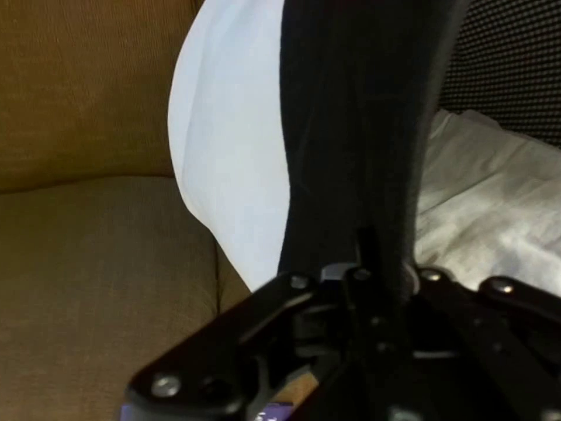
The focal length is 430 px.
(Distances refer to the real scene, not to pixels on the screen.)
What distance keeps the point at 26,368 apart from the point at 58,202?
0.287 meters

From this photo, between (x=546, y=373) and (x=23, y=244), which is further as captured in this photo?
(x=23, y=244)

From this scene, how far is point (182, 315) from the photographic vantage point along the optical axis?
2.095 ft

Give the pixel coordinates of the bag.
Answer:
(233, 145)

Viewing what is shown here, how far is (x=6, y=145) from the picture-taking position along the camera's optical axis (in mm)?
751

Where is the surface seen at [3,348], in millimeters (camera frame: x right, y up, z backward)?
(-374, -187, -591)

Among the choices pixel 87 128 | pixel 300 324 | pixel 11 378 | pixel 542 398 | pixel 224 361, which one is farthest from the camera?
pixel 87 128

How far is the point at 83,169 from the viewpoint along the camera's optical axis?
0.787 m

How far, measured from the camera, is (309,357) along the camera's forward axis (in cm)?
12.3

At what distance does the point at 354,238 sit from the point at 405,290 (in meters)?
0.038

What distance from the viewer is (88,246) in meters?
0.684

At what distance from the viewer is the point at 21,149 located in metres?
0.757

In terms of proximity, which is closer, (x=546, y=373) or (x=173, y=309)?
(x=546, y=373)

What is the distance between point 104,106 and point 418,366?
755 mm

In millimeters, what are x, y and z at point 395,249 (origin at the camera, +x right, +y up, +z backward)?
(36, -12, -134)

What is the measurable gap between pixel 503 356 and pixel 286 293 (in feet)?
0.176

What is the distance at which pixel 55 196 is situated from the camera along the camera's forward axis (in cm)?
76.7

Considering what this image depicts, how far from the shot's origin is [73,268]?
2.164 ft
